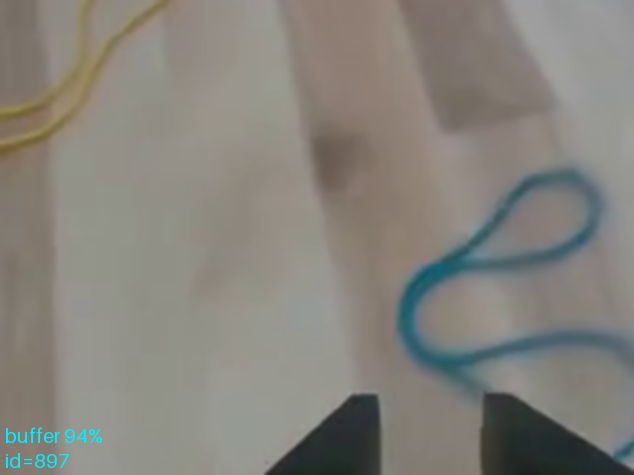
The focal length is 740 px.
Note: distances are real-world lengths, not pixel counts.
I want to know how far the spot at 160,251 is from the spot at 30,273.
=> 43 mm
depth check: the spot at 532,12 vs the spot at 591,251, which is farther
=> The spot at 532,12
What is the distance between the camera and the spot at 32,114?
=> 274 mm
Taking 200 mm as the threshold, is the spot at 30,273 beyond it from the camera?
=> Yep
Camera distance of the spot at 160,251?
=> 237 mm
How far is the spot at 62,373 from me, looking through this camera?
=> 222 mm
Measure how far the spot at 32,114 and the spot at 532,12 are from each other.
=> 181 mm
